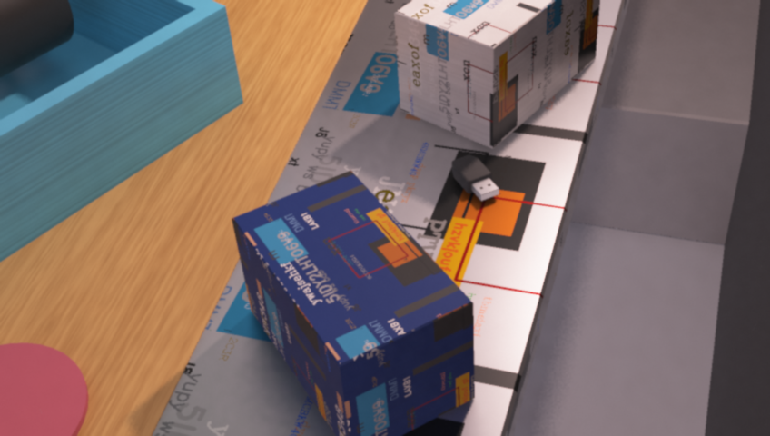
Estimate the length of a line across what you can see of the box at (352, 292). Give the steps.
Real span ≈ 13.3 cm
Edges: (287, 196), (436, 416)
Span in pixels = √((436 − 287)² + (416 − 196)²) = 266 px
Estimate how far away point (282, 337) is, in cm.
52.4
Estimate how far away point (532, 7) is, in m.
0.65
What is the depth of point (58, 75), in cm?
75.4
